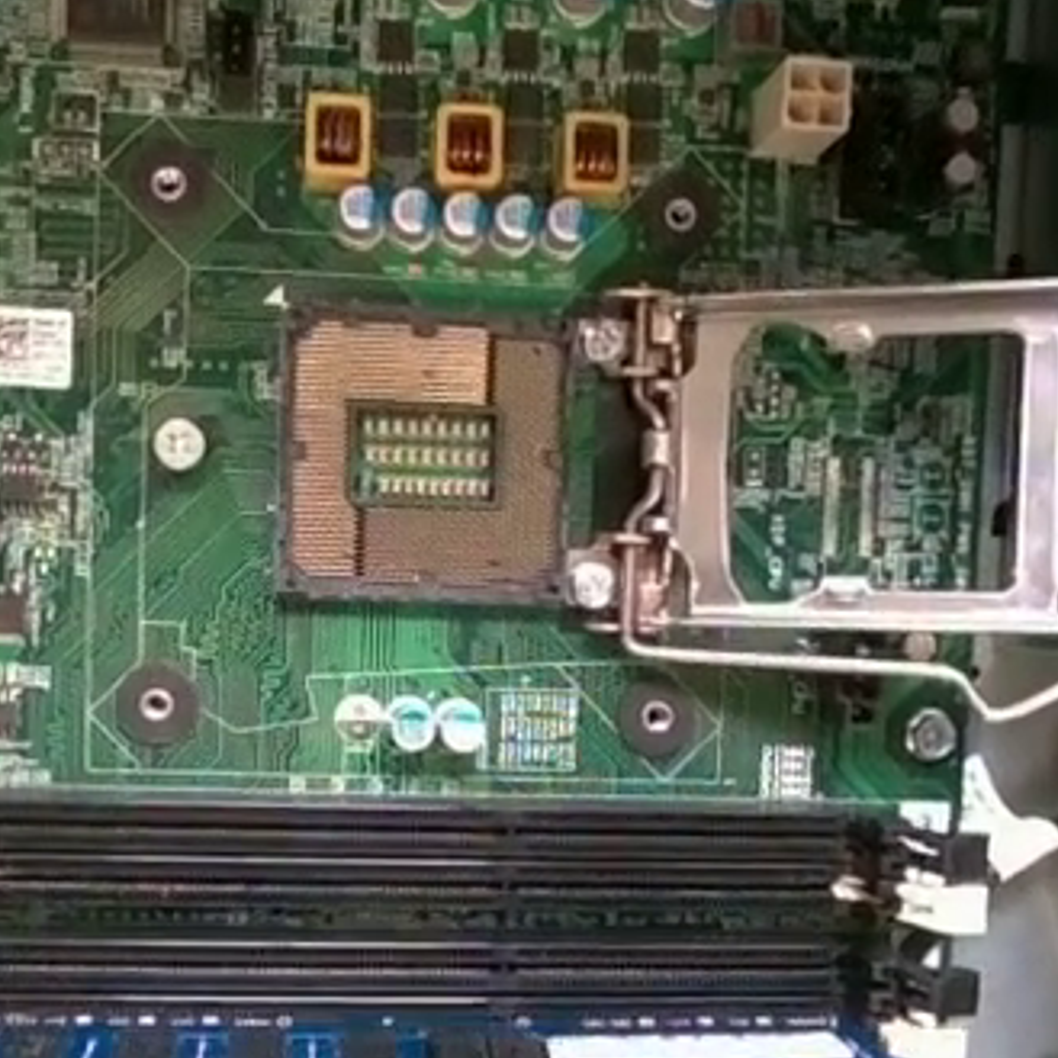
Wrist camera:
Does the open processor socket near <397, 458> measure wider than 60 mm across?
nope

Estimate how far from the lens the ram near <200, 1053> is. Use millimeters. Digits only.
176

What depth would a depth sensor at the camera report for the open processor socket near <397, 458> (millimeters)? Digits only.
187

